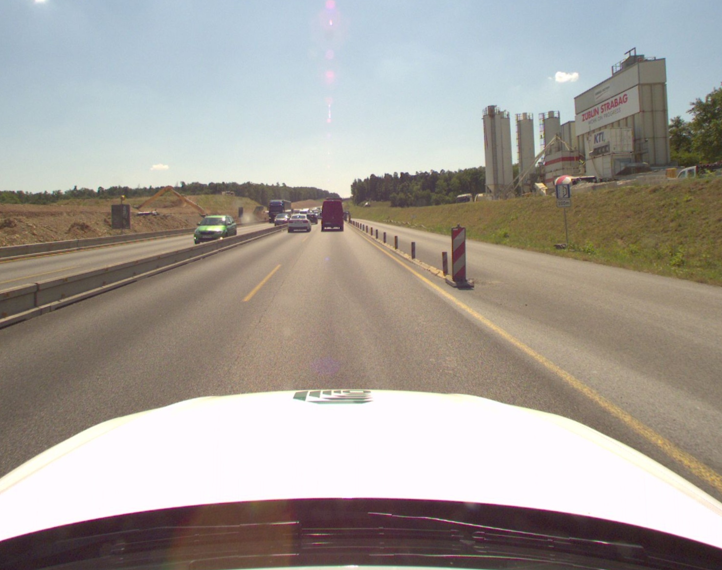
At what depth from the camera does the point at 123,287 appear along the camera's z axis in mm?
9936

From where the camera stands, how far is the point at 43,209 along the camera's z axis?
63874 mm

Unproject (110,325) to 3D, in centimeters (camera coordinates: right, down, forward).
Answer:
(-360, 56, 669)

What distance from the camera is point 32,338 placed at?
19.1ft

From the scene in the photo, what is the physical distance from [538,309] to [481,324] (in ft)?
5.37

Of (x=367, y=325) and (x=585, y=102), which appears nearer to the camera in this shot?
(x=367, y=325)

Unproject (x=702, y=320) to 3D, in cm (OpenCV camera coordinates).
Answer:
(467, 43, 709)

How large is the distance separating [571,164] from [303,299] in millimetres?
68203

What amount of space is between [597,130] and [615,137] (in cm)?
1246

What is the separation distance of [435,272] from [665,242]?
10291 millimetres

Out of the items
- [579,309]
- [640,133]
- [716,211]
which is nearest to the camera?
[579,309]

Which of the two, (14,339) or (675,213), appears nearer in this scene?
(14,339)

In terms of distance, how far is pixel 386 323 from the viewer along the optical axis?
264 inches

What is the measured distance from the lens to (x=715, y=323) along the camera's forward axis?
270 inches

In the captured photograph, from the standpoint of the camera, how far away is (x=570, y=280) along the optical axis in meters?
10.9

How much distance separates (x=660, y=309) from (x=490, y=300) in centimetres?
246

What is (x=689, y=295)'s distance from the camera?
9103mm

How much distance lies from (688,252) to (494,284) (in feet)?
30.2

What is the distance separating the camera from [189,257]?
15.1 meters

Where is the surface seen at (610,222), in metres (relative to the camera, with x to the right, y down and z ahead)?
(11.15, -2.88, 22.14)

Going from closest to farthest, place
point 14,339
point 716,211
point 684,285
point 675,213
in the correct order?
point 14,339 → point 684,285 → point 716,211 → point 675,213

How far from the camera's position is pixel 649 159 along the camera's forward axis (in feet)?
179

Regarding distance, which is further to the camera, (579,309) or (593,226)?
(593,226)
